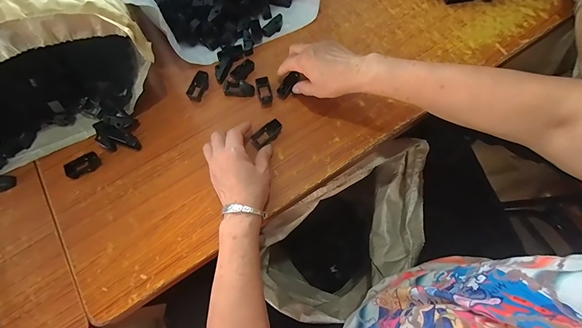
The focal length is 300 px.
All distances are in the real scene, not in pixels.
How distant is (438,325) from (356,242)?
2.283 ft

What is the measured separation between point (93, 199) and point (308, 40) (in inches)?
17.44

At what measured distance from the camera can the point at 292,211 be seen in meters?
0.555

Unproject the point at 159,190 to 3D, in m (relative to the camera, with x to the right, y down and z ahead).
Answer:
(-0.200, 0.040, 0.449)

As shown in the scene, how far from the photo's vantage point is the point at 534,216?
2.351 feet

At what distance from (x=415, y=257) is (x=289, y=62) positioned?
15.88 inches

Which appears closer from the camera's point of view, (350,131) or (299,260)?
(350,131)

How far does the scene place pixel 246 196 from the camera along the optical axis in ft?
1.239

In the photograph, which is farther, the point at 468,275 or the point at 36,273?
the point at 36,273

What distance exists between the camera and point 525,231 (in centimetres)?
76.2

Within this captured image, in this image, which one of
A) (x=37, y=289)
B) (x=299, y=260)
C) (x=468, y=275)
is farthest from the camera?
(x=299, y=260)

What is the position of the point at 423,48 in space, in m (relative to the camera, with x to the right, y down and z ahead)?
(0.232, -0.202, 0.515)

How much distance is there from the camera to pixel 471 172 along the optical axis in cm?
56.5

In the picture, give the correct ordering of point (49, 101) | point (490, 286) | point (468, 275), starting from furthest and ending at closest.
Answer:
point (49, 101), point (468, 275), point (490, 286)

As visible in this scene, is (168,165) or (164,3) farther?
(164,3)

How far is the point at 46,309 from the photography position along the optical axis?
0.396 m

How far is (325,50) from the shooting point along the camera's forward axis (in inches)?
16.31

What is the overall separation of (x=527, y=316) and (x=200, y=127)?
1.505 feet

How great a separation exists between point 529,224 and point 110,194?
0.941m

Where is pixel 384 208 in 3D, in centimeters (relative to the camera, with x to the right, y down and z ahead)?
(18.5, 8.8, 58.6)

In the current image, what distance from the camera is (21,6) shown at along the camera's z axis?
361 millimetres

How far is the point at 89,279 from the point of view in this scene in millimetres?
407

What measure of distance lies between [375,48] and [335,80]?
177 millimetres
